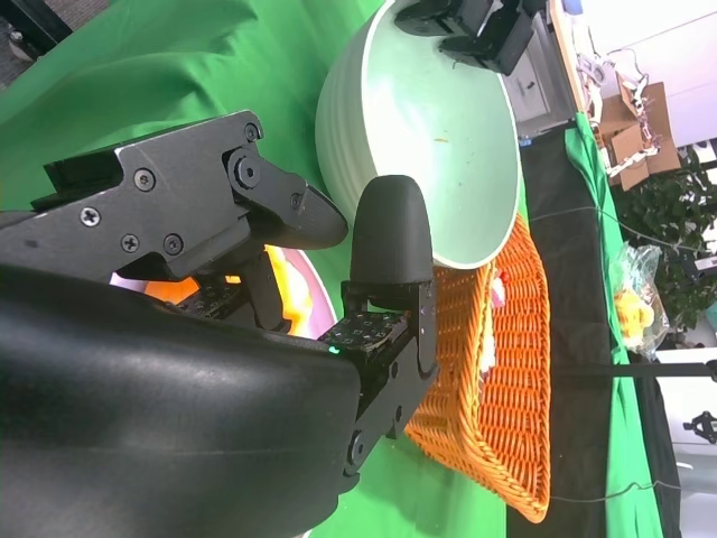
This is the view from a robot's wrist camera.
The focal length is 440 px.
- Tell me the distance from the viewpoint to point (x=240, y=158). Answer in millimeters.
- The camera is 116 mm from point (x=240, y=158).
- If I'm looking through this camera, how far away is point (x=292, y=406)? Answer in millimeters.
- Looks like 88 mm.
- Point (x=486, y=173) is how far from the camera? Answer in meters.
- 0.390 m, roughly.
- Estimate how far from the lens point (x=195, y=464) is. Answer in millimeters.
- 72 mm from the camera.
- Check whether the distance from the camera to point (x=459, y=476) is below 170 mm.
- Nope.
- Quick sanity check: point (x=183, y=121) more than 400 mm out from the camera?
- Nope.
